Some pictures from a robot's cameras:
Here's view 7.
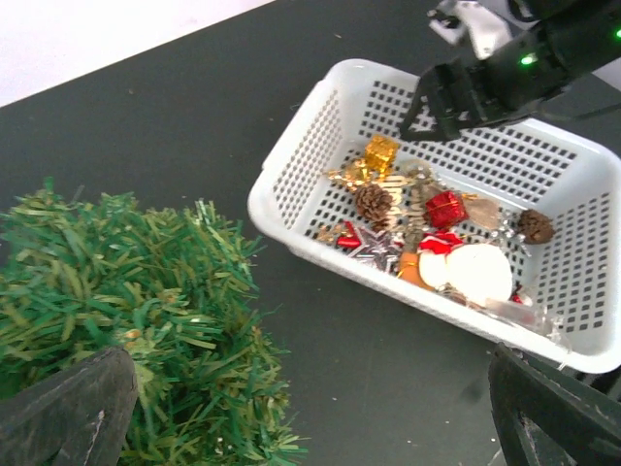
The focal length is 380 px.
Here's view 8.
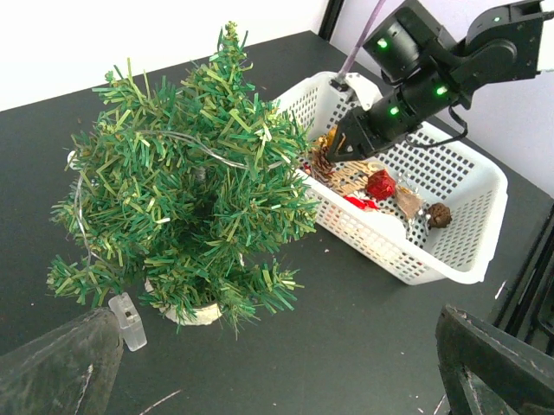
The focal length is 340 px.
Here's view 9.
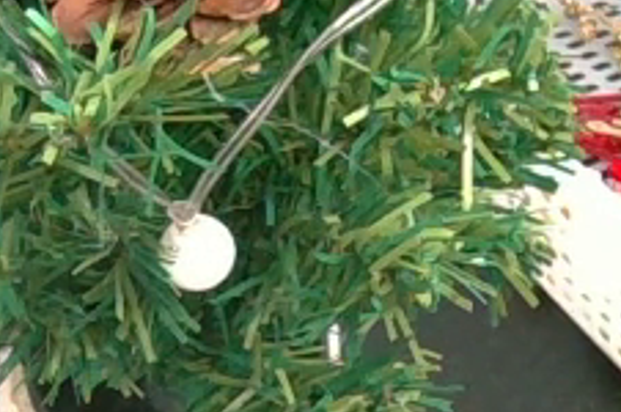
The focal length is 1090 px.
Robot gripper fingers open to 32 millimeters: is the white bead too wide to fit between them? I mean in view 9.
no
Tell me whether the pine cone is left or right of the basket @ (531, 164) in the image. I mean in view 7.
left
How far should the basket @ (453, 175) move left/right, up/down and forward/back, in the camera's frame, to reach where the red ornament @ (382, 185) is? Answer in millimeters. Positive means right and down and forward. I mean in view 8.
(-122, 18, -11)
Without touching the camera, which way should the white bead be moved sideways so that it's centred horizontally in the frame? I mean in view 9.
right
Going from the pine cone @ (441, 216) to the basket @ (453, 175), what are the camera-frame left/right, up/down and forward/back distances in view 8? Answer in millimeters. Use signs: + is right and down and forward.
(32, -68, 26)
